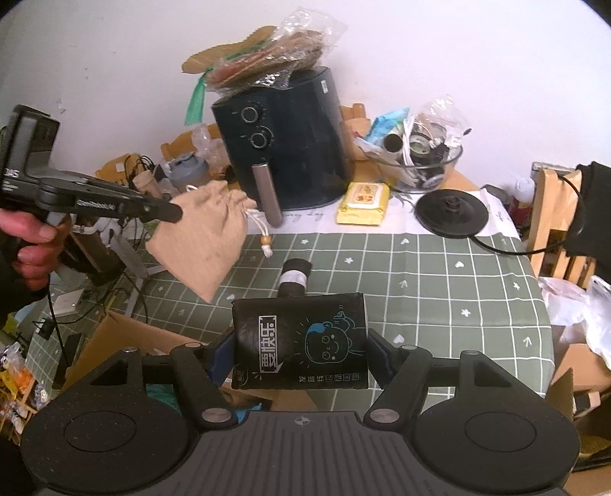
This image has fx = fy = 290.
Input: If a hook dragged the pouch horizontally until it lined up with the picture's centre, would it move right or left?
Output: right
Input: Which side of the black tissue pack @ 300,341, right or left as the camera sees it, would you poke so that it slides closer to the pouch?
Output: right
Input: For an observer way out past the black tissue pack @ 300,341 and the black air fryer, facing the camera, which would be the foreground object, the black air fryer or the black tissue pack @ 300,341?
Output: the black air fryer
